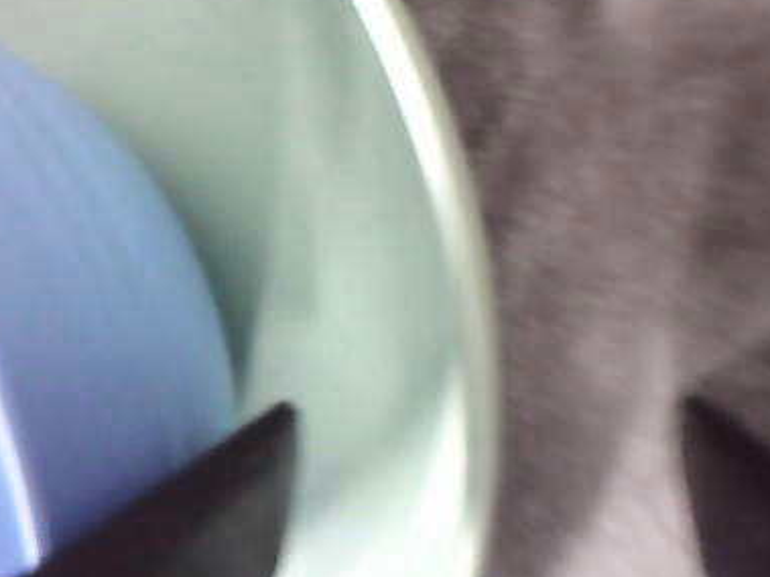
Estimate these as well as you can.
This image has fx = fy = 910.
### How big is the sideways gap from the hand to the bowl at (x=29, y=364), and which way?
Left by 4.5 cm.

